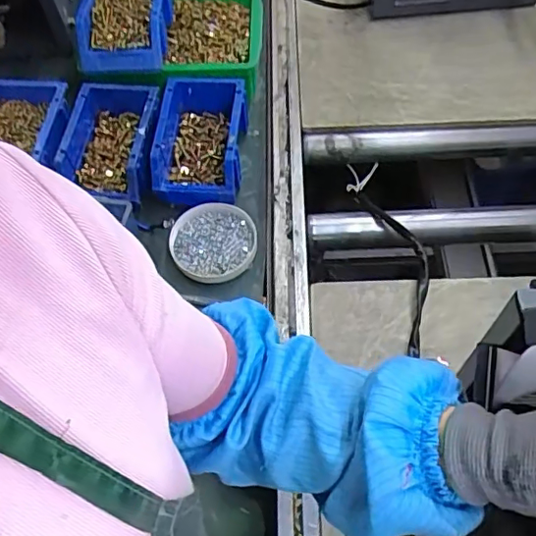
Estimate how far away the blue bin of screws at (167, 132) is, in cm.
68.9
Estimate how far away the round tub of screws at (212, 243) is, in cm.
67.4
